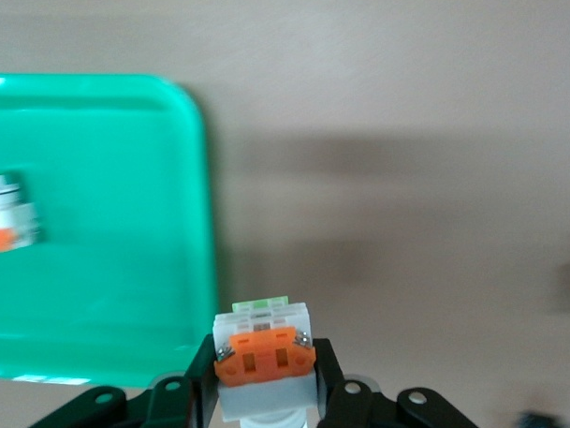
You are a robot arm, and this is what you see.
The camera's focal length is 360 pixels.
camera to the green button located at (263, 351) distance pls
approximately 12.8 cm

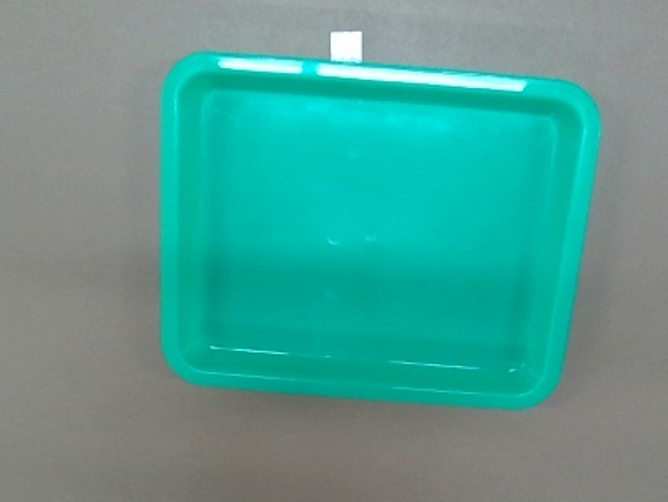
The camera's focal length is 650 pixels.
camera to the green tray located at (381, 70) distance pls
approximately 49.0 cm

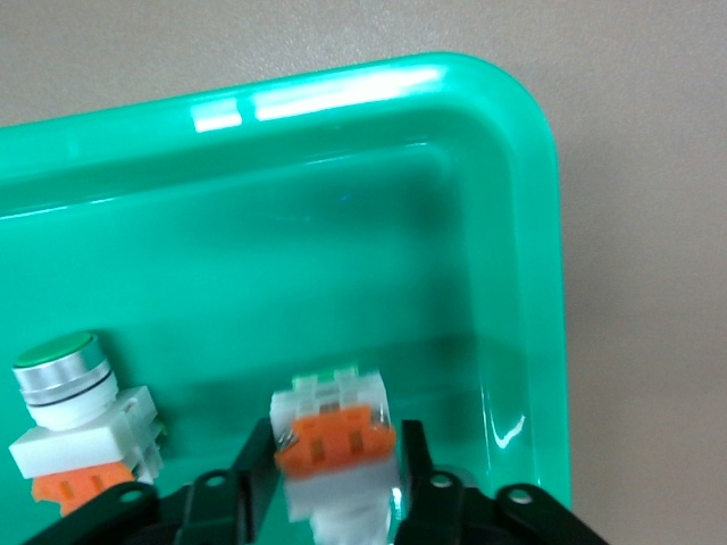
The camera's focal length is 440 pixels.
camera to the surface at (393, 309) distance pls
approximately 17.5 cm

